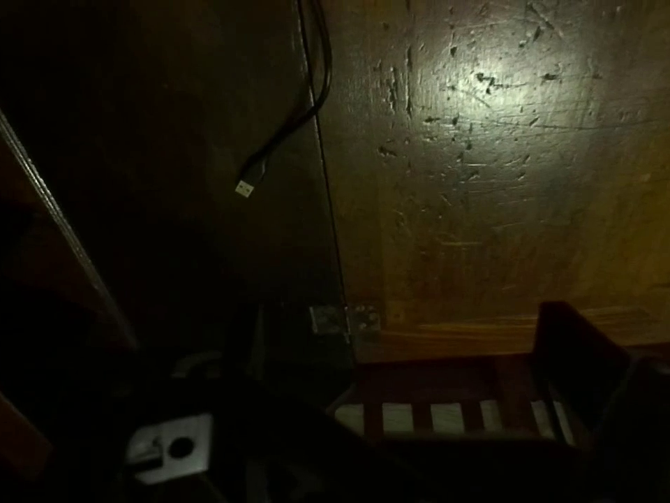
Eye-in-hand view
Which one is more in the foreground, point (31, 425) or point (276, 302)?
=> Point (31, 425).
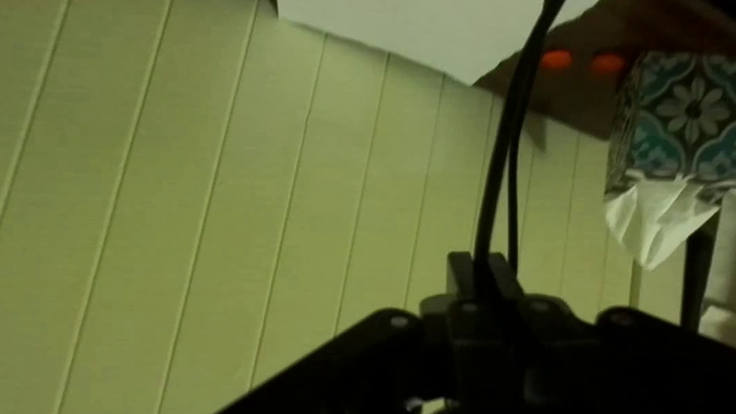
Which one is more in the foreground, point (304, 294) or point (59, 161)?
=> Point (59, 161).
